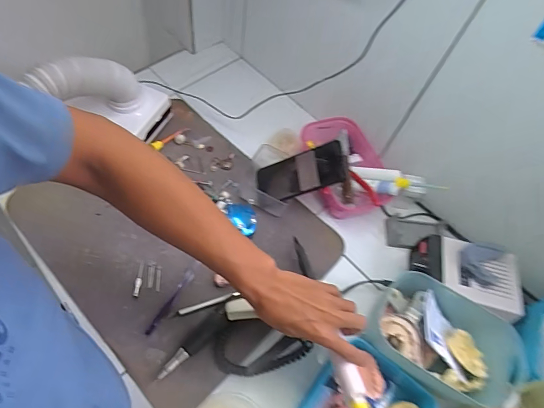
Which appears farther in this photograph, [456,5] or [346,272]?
[346,272]

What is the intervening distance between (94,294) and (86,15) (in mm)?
975

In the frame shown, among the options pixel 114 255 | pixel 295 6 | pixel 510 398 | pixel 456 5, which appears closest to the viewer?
pixel 456 5

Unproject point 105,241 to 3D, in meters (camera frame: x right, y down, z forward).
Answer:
(-0.282, 0.064, 0.592)

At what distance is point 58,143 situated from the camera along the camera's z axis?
0.27 meters

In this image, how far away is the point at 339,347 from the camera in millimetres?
435

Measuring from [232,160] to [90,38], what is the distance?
2.816 feet

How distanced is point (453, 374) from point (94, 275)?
52.7 cm

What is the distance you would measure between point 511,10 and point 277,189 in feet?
1.28

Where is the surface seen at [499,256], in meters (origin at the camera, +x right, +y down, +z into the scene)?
(0.327, 0.076, 0.564)

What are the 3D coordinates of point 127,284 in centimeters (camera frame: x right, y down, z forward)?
(-23.3, 12.8, 56.3)

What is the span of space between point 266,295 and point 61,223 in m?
0.40

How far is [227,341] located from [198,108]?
456mm

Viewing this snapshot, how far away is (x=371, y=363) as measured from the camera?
1.697ft

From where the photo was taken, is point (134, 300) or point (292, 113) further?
point (292, 113)

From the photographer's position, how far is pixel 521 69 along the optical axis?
525 mm

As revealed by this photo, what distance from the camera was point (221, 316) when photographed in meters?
0.53

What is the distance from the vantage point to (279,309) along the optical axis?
0.43m

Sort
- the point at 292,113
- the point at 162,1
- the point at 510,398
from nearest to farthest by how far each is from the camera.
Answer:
1. the point at 510,398
2. the point at 292,113
3. the point at 162,1

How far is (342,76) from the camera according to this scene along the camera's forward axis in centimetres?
58.5

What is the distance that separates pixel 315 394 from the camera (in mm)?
500

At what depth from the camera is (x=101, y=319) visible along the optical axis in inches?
20.85

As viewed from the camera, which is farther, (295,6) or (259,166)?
(295,6)
